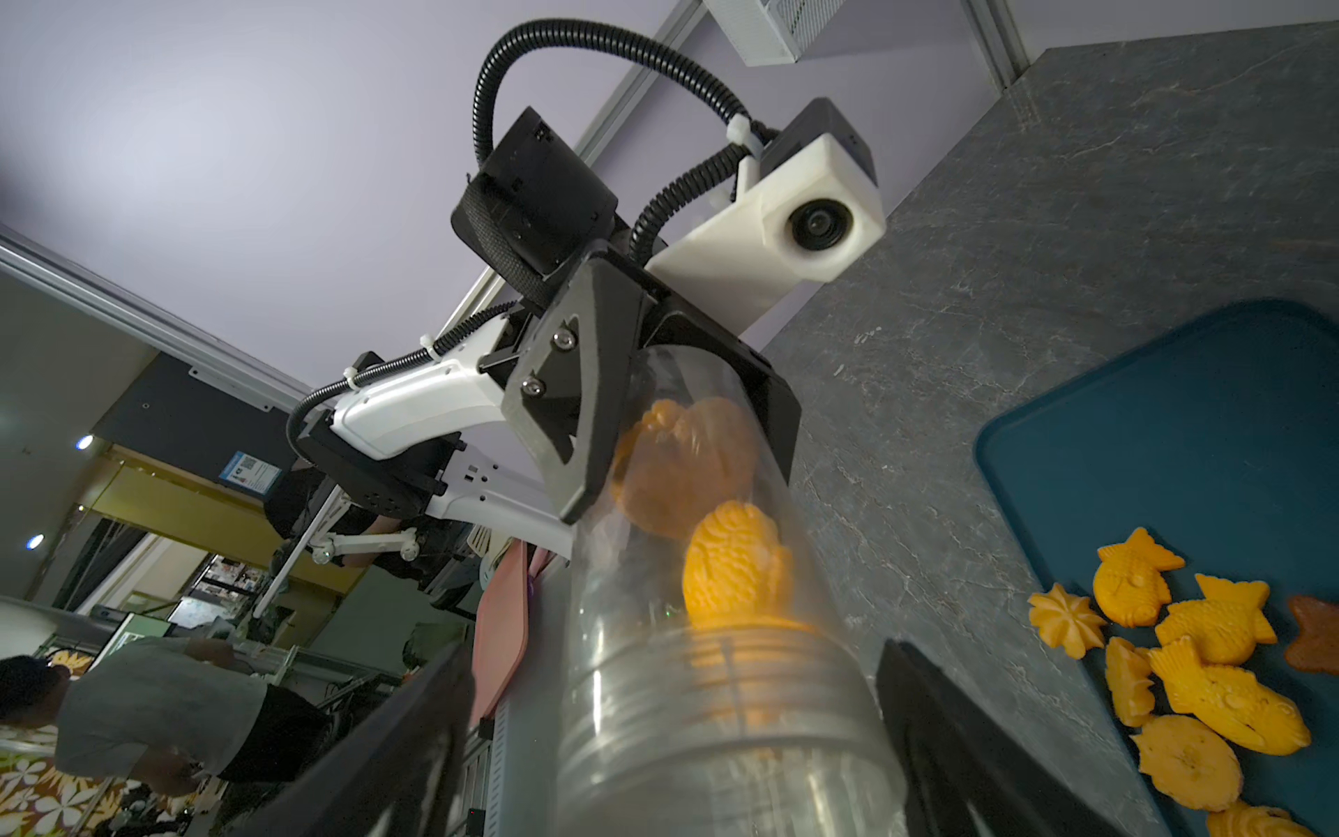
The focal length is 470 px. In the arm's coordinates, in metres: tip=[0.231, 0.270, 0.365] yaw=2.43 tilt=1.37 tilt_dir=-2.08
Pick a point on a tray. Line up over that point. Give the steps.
Tray: pixel (1194, 450)
Where the gripper would land: (676, 674)
Offset right in the image ≈ 0.163 m
Offset up in the image ≈ 0.187 m
Image right, in the arm's axes = (cos(yaw), sin(yaw)) = (cos(2.43), sin(2.43)) = (-0.757, 0.653)
Image up, in the arm's axes = (-sin(yaw), cos(yaw)) = (-0.653, -0.757)
Move = offset right × image right + offset up × image up = 0.163 × (-0.757, 0.653) + 0.187 × (-0.653, -0.757) = (-0.246, -0.035) m
Target = tip + move = (0.231, 0.270) + (-0.246, -0.035) = (-0.015, 0.235) m
Length of the move = √((-0.246)² + (-0.035)²) = 0.248 m
Lined up before the move (within 0.02 m)? 0.248 ≥ 0.02, so no
